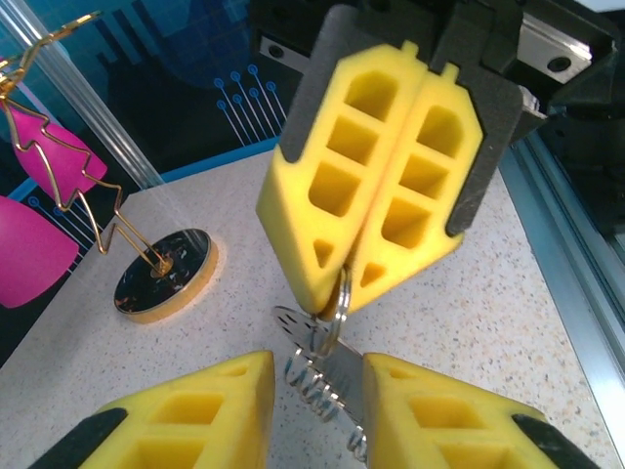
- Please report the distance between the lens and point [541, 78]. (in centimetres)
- 11.6 centimetres from the camera.
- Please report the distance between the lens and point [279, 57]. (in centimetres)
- 13.6 centimetres from the camera.
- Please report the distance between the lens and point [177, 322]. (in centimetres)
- 46.5 centimetres from the camera.
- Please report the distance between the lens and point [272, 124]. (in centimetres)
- 75.9 centimetres from the camera.
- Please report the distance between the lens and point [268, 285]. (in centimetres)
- 45.1 centimetres from the camera.
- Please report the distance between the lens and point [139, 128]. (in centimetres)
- 80.4 centimetres from the camera.
